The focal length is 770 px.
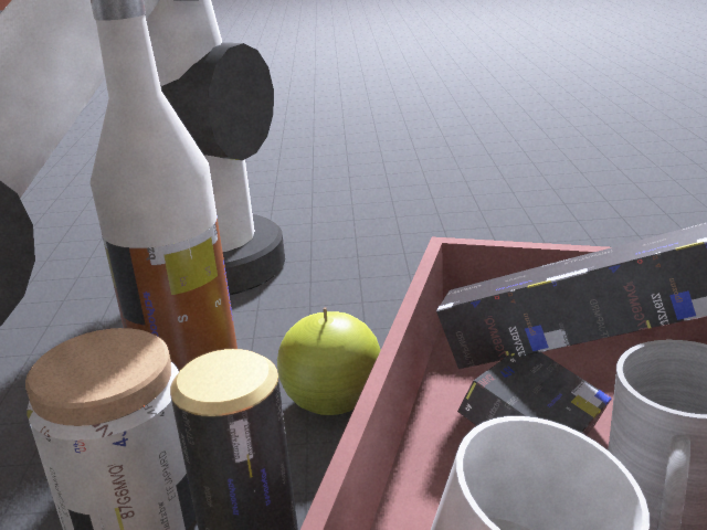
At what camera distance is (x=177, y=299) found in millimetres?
496

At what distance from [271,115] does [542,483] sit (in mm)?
448

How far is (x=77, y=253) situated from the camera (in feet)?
2.768

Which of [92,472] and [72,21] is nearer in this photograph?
[92,472]

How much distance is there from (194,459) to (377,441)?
0.124m

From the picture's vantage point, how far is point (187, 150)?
478mm

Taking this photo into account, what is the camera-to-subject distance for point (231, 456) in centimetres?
36.4

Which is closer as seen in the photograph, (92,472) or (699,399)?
(92,472)

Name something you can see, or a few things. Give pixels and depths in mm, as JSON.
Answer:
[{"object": "bottle", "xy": [156, 200], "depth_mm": 465}, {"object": "jar", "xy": [111, 432], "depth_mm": 402}, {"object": "box", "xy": [534, 393], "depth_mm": 483}]

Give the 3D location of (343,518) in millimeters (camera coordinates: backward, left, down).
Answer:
(-392, 5, 130)

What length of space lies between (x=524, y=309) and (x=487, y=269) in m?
0.128

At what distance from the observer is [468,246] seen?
627 millimetres

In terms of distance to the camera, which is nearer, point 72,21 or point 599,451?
point 599,451

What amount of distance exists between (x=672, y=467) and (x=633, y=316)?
0.127 metres

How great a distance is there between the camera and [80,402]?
0.395 meters

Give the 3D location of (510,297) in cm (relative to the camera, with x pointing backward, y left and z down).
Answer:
(-50.7, -10.4, 2.1)

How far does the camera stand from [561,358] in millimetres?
598

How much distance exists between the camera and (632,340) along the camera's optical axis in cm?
61.4
